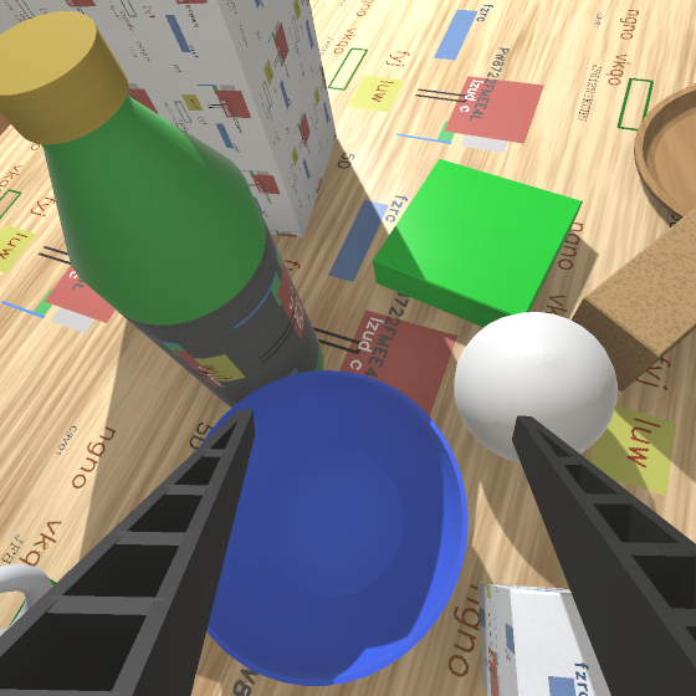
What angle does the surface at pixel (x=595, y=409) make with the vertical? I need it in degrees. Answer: 41
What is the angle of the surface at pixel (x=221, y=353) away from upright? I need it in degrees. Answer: 0
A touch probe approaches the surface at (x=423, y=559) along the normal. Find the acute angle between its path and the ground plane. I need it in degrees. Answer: 39
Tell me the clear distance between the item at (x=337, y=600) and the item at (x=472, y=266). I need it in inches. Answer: 2.8
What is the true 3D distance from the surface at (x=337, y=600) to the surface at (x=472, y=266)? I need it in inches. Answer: 6.9
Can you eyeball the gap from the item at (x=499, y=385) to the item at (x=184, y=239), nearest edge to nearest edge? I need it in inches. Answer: 2.8
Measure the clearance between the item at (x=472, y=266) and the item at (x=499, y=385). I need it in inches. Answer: 0.3
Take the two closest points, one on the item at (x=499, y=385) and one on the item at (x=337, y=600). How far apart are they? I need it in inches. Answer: 0.6
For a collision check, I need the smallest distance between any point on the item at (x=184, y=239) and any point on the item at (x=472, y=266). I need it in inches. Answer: 1.9
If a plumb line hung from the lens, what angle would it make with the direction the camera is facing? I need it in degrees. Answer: 27
